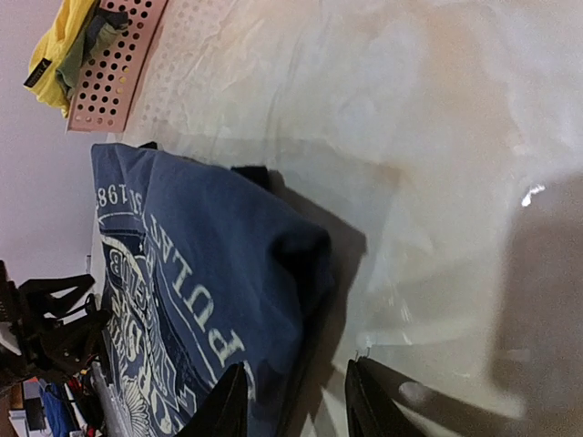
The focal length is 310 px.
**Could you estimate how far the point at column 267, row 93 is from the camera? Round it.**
approx. 14cm

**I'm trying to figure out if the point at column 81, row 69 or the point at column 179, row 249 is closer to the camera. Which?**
the point at column 179, row 249

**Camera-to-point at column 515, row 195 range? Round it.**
approx. 6cm

